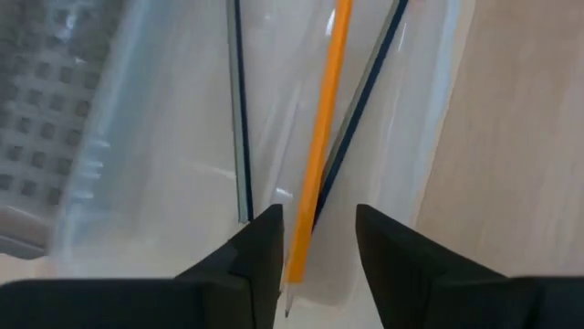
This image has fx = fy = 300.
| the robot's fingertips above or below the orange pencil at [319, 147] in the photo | below |
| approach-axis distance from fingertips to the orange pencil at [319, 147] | 0.031 meters |
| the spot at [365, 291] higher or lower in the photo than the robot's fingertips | lower |
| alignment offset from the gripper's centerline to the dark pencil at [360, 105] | 0.023 meters to the right, then 0.034 meters up |
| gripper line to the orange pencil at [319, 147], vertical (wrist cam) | 0.019 meters up |
